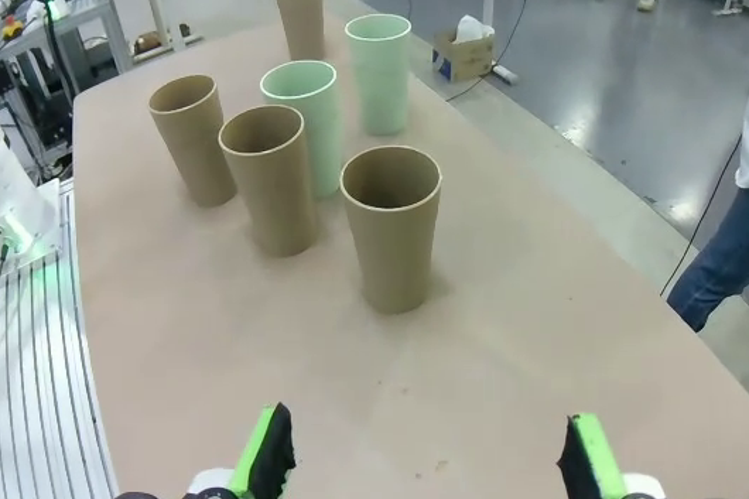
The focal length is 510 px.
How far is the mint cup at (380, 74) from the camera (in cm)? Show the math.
Physical size: about 7.2 cm
Opposite edges: (355, 74), (407, 74)
Size in pixels = 407 - 355 = 52 px
Distance from the camera = focal length * physical size / size in pixels = 510 * 7.2 / 52 = 70.6 cm
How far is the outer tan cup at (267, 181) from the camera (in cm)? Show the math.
Physical size: about 7.5 cm
Opposite edges: (238, 186), (309, 176)
Size in pixels = sqrt((309 - 238)^2 + (186 - 176)^2) = 72 px
Distance from the camera = focal length * physical size / size in pixels = 510 * 7.5 / 72 = 53.1 cm
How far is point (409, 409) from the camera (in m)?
0.459
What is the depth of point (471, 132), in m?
0.736
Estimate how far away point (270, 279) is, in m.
0.567
